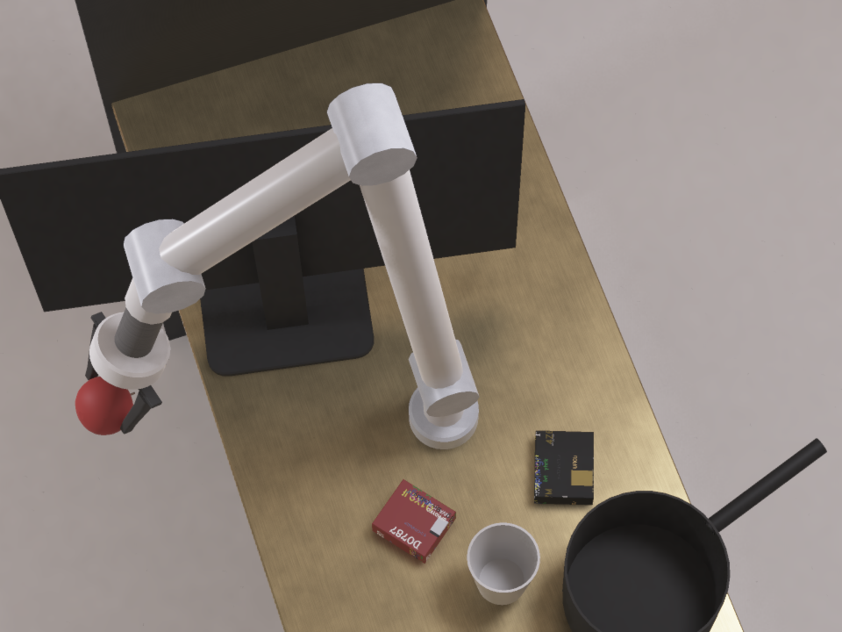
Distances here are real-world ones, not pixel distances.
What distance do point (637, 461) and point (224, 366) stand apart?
1.801 feet

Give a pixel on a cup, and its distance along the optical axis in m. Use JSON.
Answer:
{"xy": [503, 562], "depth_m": 2.901}

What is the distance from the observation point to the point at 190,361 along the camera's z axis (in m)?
3.911

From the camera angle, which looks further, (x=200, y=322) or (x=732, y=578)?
(x=732, y=578)

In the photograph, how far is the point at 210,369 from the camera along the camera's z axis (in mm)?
3014

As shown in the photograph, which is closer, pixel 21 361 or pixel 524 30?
pixel 21 361

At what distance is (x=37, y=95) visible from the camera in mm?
4122

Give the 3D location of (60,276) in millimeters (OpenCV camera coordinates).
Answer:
(-446, -49, 2851)

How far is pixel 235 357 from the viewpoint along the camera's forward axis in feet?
9.876

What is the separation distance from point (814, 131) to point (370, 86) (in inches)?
79.01

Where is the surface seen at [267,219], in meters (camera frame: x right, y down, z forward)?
(-0.153, -0.097, 2.297)

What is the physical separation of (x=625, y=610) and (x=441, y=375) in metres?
0.387

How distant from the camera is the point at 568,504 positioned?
293.4 cm

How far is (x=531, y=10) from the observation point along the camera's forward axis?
4.185 metres

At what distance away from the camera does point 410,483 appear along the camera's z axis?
114.91 inches

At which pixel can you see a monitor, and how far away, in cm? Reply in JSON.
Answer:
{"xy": [316, 244], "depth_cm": 287.5}

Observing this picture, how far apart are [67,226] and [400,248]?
50.4 cm

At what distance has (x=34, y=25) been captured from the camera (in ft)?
13.716
